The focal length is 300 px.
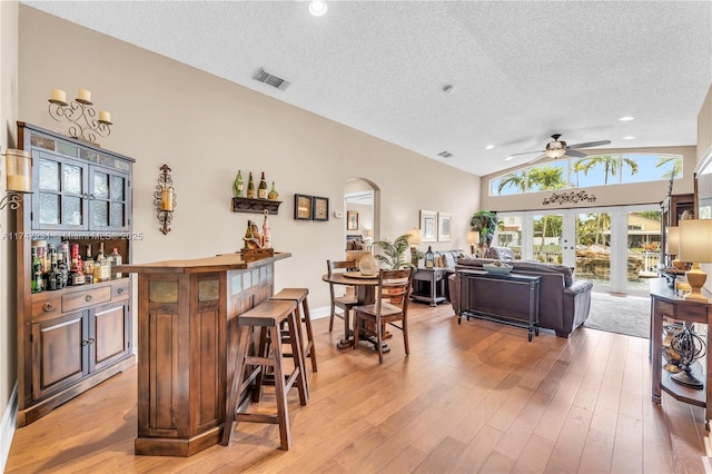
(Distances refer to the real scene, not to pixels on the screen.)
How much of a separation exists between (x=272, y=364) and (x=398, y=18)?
3.06 metres

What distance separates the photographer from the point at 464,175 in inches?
322

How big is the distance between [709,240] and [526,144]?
187 inches

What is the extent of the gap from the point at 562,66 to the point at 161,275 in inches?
171

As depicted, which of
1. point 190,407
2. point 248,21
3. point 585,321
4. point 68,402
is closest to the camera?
point 190,407

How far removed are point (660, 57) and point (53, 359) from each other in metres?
5.94

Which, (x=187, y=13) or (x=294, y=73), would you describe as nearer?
(x=187, y=13)

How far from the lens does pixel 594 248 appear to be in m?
7.18

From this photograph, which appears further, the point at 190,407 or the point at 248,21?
the point at 248,21

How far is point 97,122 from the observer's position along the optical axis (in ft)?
9.27

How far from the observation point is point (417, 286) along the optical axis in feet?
19.1

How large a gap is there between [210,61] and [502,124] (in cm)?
448

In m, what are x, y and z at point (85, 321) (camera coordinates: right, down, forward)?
(-2.13, 0.66, 2.37)

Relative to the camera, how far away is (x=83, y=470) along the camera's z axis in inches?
64.2

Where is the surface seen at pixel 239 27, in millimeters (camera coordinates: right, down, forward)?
(-1071, -1932, 2779)

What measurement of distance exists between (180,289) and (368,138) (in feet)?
14.5

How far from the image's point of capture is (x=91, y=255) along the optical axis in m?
2.64

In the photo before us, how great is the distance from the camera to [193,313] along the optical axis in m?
1.76

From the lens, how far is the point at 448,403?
229 cm

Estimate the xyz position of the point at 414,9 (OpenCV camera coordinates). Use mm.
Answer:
(515, -2007, 2662)

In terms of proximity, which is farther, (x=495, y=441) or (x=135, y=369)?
(x=135, y=369)

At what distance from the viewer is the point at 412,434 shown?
194 cm

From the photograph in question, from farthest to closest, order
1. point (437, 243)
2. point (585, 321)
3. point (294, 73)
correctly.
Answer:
point (437, 243), point (585, 321), point (294, 73)
